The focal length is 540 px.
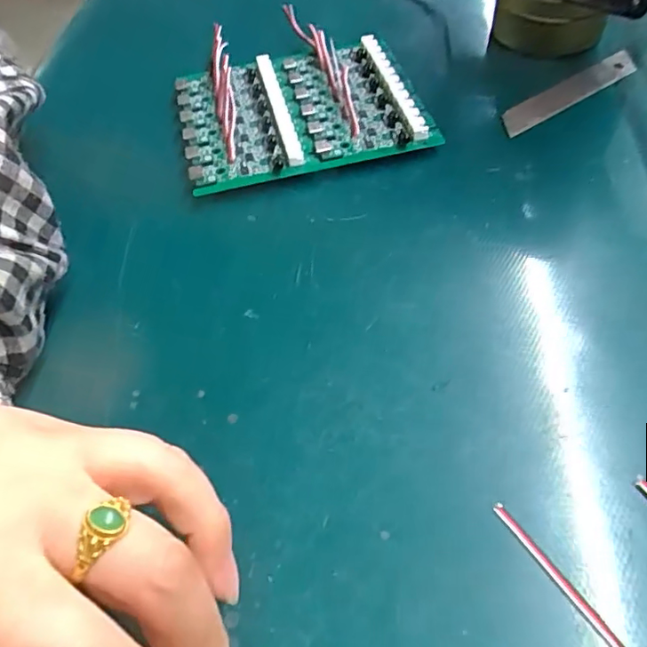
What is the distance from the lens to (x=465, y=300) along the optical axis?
221 mm

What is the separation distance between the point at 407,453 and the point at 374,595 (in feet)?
0.151

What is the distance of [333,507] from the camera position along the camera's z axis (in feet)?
0.581

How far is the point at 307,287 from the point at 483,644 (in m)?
0.143

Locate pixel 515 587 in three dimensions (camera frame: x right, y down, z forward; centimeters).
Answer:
(5.6, 7.7, 15.9)

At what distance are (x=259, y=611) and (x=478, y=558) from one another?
0.068m

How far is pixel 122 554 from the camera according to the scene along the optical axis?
0.117 meters

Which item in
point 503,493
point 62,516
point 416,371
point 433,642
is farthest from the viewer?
point 416,371

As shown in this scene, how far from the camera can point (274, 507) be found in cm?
17.7

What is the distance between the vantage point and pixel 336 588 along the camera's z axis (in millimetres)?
163

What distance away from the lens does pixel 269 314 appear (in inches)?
8.85

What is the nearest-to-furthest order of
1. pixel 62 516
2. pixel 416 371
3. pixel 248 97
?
pixel 62 516 → pixel 416 371 → pixel 248 97

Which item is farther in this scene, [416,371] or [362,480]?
[416,371]

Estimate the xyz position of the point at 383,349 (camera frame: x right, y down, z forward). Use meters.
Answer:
(0.024, 0.010, 0.211)

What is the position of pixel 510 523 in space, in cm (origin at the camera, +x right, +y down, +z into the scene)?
(5.9, 6.2, 16.9)

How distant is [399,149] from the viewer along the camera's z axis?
265 mm

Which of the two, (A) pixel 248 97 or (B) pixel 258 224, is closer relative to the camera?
(B) pixel 258 224

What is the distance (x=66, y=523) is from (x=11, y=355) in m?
0.096

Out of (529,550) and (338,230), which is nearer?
(529,550)

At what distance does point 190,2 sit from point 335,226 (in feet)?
1.038

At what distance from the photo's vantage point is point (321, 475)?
183 mm

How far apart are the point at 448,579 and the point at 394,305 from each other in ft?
0.340

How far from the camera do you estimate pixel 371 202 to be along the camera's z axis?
25.3 centimetres
